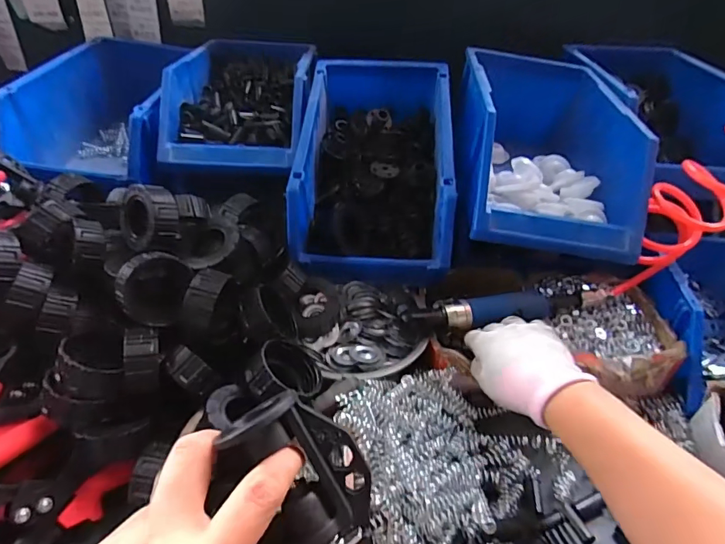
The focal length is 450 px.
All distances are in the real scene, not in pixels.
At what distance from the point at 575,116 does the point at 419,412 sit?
510 mm

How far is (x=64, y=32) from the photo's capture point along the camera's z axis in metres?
0.880

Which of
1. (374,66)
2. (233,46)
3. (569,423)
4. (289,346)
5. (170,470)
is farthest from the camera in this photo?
(233,46)

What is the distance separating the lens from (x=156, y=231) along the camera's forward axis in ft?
1.474

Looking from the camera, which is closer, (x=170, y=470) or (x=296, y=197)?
(x=170, y=470)

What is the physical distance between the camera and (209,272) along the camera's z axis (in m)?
0.422

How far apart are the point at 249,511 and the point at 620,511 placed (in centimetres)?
27.2

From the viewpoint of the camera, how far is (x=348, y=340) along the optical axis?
52.0 cm

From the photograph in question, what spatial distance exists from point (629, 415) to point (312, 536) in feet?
0.845

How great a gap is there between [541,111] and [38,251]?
0.741 metres

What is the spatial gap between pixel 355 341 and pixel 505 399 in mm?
181

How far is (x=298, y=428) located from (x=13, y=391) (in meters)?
0.370

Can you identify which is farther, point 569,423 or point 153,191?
point 153,191

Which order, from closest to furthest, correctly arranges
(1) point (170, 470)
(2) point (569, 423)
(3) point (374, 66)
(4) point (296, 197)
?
(1) point (170, 470), (2) point (569, 423), (4) point (296, 197), (3) point (374, 66)

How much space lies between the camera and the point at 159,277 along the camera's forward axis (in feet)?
1.451

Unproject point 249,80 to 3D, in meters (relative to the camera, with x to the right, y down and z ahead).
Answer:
(-0.195, -0.330, 0.772)

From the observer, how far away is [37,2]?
0.836m

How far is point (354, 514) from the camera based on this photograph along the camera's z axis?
0.756 feet

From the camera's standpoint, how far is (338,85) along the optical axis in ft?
2.389

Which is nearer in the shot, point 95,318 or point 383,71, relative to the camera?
point 95,318

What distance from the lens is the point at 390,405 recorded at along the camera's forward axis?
43.7 cm

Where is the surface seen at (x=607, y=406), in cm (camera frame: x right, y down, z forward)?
(19.0, 10.4, 34.7)

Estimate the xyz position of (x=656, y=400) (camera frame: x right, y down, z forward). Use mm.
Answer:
(328, 143, 501)
